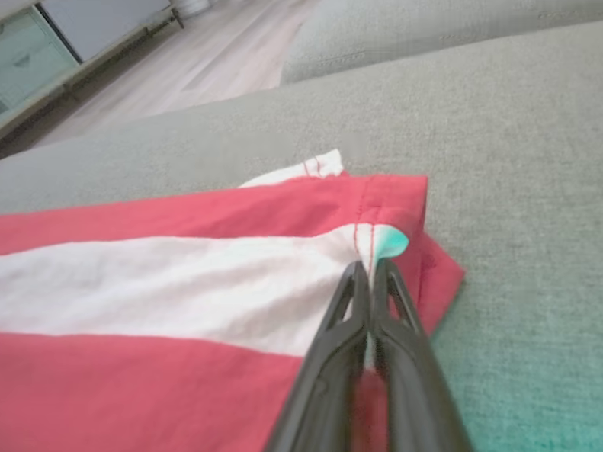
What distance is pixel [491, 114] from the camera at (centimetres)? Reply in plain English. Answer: Pixel [491, 114] is at a depth of 18.0 cm.
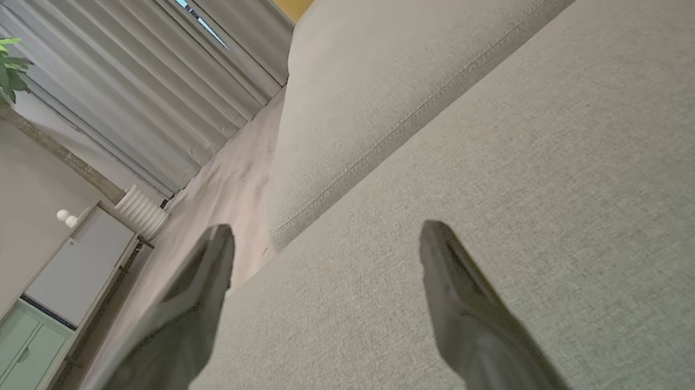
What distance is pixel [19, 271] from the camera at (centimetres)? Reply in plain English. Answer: Pixel [19, 271] is at a depth of 257.8 cm.
